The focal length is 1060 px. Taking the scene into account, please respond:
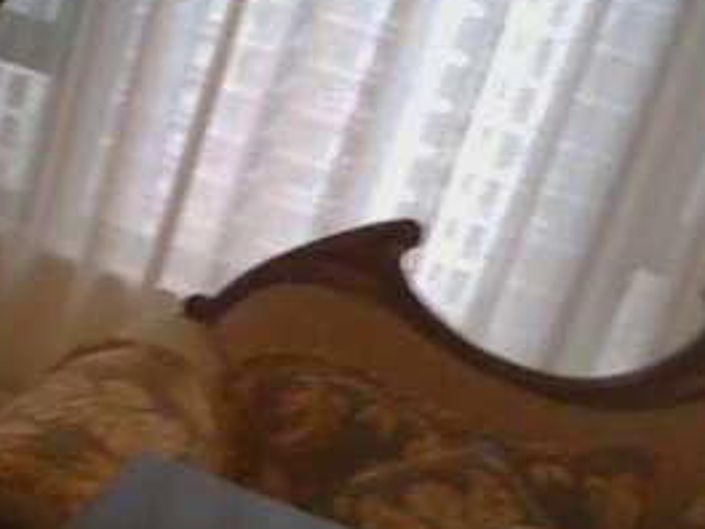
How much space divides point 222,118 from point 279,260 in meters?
0.693

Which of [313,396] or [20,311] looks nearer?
[313,396]

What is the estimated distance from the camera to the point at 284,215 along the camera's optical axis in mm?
2538

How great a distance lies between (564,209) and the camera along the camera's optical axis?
250.6 cm

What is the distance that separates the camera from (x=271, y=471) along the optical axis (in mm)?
1666

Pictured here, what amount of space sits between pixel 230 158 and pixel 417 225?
74.2 cm

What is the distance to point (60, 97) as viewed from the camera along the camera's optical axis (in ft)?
8.335

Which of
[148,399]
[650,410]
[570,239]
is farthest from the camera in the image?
[570,239]

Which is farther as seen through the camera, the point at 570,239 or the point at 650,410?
the point at 570,239

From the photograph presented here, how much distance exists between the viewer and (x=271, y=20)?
2482mm

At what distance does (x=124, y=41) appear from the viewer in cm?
251.3

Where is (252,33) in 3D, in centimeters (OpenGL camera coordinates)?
(-23.9, 54.0, -248.6)

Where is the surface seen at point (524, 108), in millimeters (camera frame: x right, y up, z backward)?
(378, 350, -2480)

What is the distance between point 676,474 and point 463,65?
1081 millimetres

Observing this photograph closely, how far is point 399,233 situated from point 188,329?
0.418 m

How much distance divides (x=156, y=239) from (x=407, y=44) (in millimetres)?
749

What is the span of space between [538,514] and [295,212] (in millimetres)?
1087

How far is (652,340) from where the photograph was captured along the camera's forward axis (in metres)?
2.530

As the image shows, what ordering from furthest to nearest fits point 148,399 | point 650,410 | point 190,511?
point 650,410
point 148,399
point 190,511

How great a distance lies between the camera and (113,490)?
2.191ft

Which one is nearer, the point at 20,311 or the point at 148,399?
the point at 148,399

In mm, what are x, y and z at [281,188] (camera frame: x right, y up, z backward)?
(-174, 181, -2531)

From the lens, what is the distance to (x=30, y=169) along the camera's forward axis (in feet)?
8.470
